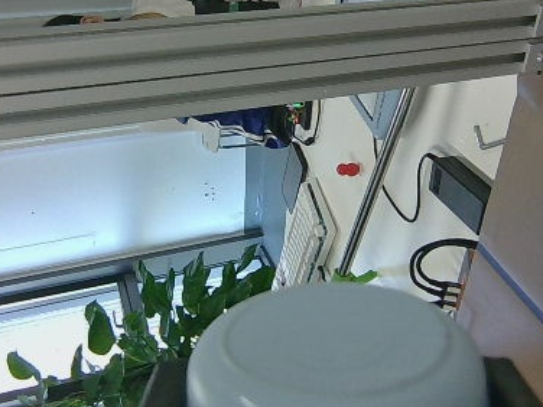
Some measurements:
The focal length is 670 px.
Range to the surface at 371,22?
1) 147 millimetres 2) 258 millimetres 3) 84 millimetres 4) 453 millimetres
4

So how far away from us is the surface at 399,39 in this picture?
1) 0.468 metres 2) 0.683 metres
1

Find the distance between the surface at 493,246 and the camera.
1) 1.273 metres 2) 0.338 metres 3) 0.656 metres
3

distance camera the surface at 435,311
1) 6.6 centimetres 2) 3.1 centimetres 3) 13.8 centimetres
3

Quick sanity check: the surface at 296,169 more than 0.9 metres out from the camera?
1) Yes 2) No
1

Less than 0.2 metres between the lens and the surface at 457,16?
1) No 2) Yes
1

